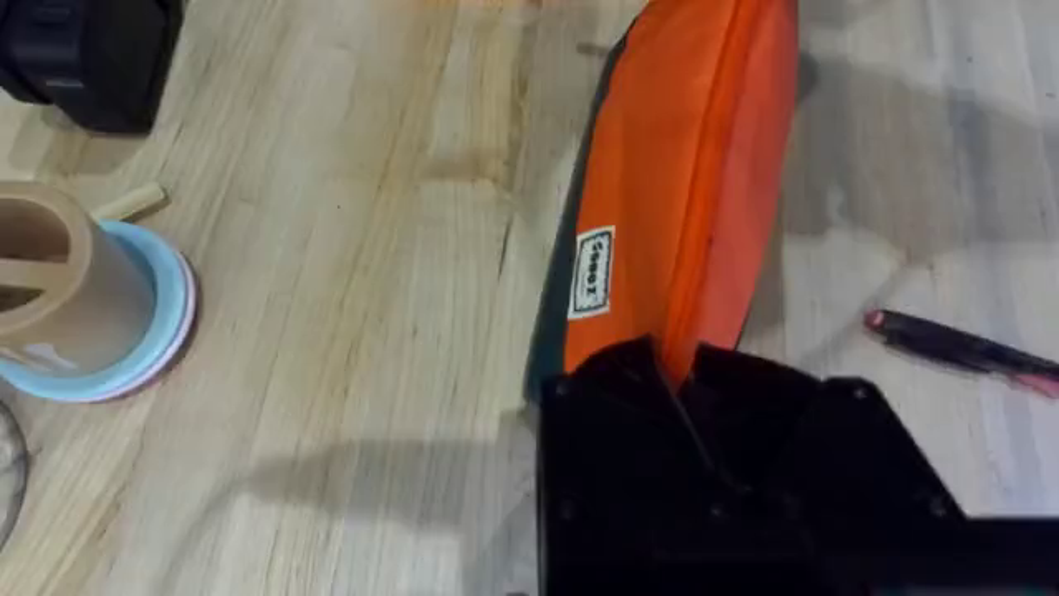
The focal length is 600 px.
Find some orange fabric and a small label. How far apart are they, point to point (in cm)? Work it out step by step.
Orange fabric: at (692, 121), depth ≈ 19.7 cm
Small label: at (589, 292), depth ≈ 21.2 cm
Offset across the image ≈ 6.4 cm
Depth offset = 21.2 - 19.7 = 1.5 cm
Total distance = sqrt(offset across the image^2 + depth offset^2) = sqrt(6.4^2 + 1.5^2) = 6.6 cm
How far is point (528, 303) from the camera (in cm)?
28.1
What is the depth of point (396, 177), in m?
0.300
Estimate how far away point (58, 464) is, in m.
0.247
